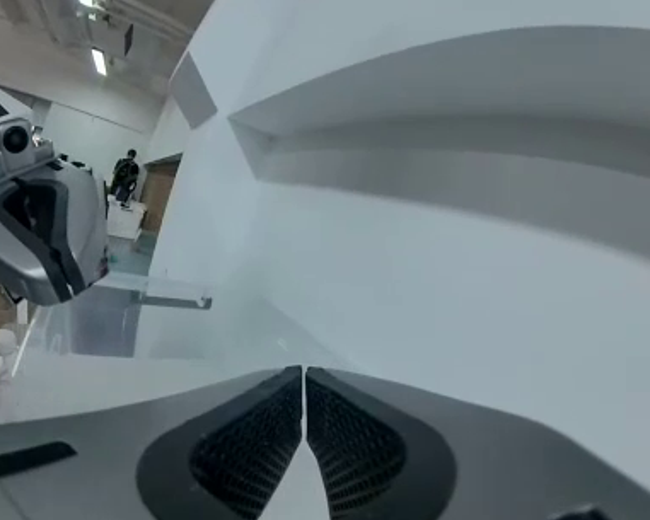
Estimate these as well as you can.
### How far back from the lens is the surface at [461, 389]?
approx. 27.9 cm

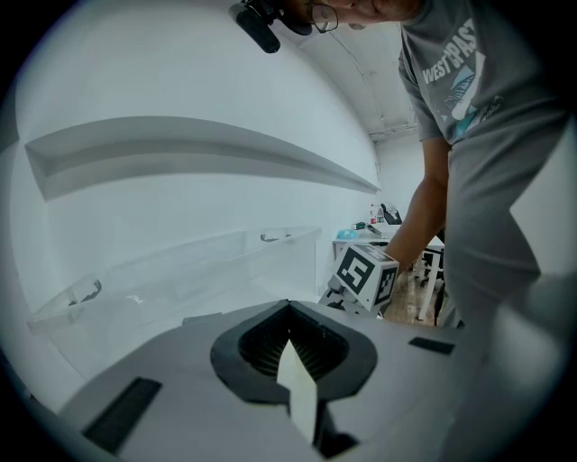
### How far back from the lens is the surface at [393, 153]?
approx. 309.4 cm

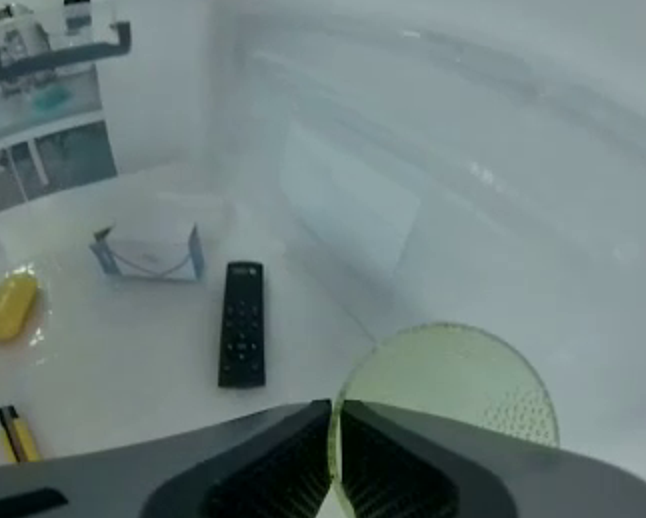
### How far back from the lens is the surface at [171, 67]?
approx. 53.6 cm

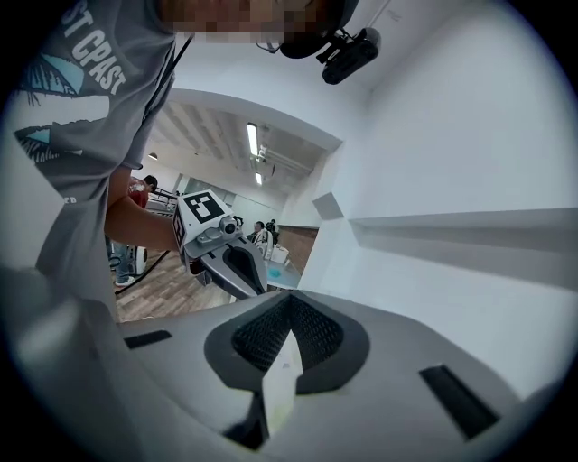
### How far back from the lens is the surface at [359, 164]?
approx. 89.4 cm

